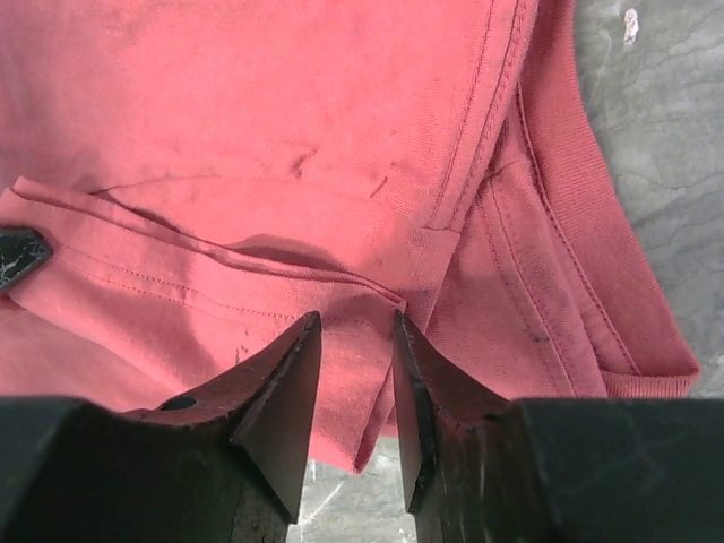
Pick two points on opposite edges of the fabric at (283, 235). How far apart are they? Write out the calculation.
Actual size ≈ 21.4 cm
Endpoints: (44, 235), (632, 235)
Size in the image = 632 - 44 = 588 px
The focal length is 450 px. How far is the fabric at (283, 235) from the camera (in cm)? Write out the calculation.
Depth = focal length · actual size / size in the image = 450 · 21.4 / 588 = 16.4 cm
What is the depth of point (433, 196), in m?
0.13
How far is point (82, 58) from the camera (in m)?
0.16
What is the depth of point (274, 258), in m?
0.17
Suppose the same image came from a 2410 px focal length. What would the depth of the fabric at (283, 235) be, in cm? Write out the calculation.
Depth = focal length · actual size / size in the image = 2410 · 21.4 / 588 = 87.7 cm
